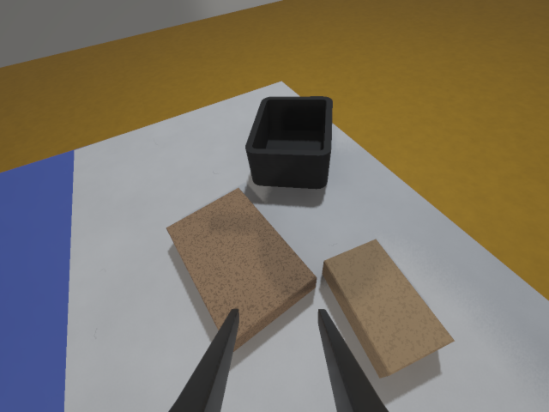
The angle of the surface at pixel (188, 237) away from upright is 90 degrees.
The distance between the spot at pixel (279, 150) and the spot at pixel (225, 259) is 0.104 m.
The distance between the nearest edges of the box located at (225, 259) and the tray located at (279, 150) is 0.024 m.
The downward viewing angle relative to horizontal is 52 degrees.
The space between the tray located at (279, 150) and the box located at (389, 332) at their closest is 0.078 m.
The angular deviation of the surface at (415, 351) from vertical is 90 degrees.
